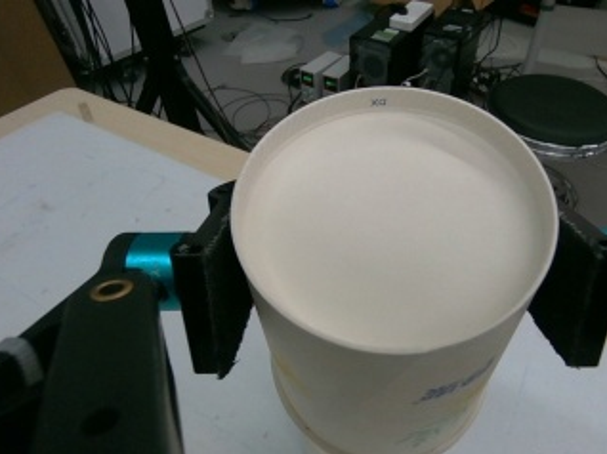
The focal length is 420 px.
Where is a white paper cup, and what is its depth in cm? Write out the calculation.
Position in the image: (396, 210)
Edge pixels: (235, 198), (511, 334)
Apparent size = sqrt((511 - 235)^2 + (334 - 198)^2) = 308 px
True size: about 6.1 cm
Depth = focal length * true size / apparent size = 420 * 6.1 / 308 = 8.3 cm
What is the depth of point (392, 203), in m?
0.09
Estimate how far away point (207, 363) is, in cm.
8.7
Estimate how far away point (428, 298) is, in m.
0.08
